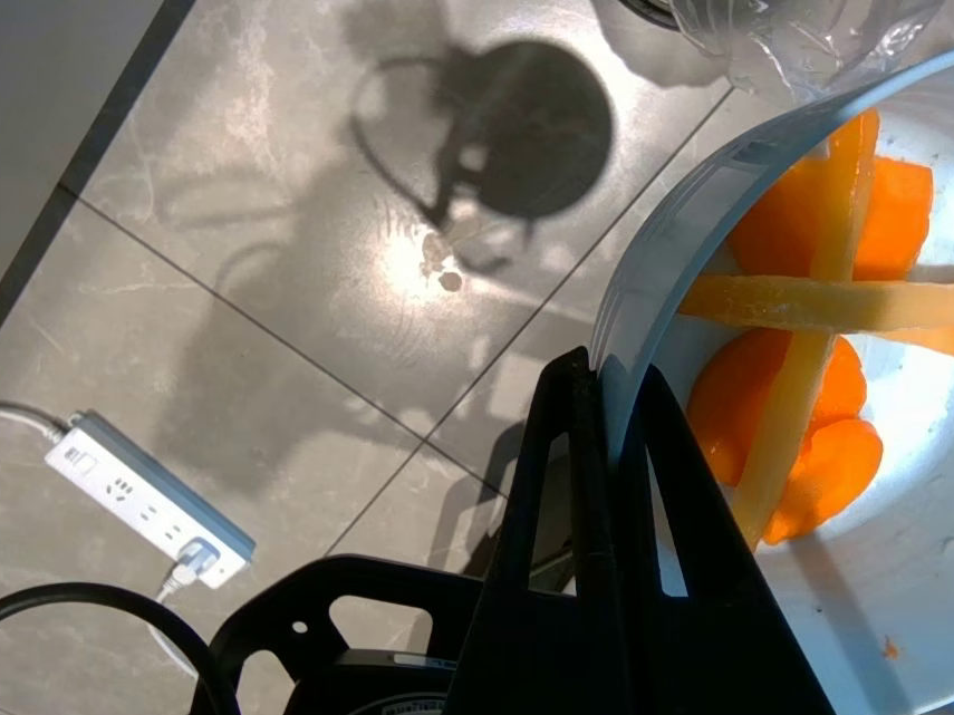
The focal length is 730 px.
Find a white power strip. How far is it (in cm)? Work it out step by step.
Position in the image: (97, 459)
Edge pixels: (66, 434), (240, 569)
Size in the image = sqrt((240 - 66)^2 + (569 - 434)^2) = 220 px
True size: about 20.6 cm
Depth = focal length * true size / size in the image = 730 * 20.6 / 220 = 68.4 cm
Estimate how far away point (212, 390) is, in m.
0.687
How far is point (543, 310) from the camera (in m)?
0.678
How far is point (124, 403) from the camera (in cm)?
68.7
